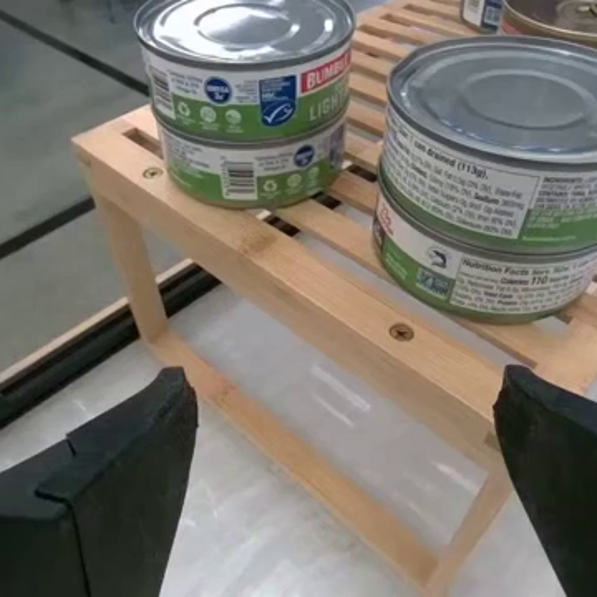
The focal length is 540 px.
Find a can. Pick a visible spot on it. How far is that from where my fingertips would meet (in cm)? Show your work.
Where the fingertips would meet: at (345, 398), depth ≈ 11.0 cm
Can: at (244, 57), depth ≈ 18.6 cm
Ahead = object depth - fingertip depth = 18.6 - 11.0 = 7.6 cm
Right of the fingertips ≈ -2.8 cm
Down from the fingertips ≈ -10.5 cm
Distance = sqrt(ahead^2 + right^2 + down^2) = sqrt(7.6^2 + (-2.8)^2 + (-10.5)^2) = 13.3 cm
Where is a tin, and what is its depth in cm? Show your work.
Position in the image: (262, 174)
Opposite edges: (167, 167), (342, 157)
Span in the image = sqrt((342 - 167)^2 + (167 - 157)^2) = 175 px
True span ≈ 7.6 cm
Depth = focal length * true span / span in the image = 540 * 7.6 / 175 = 23.5 cm
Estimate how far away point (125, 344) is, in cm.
39.0
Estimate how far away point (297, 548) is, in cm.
30.1
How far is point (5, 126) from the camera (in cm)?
214.7
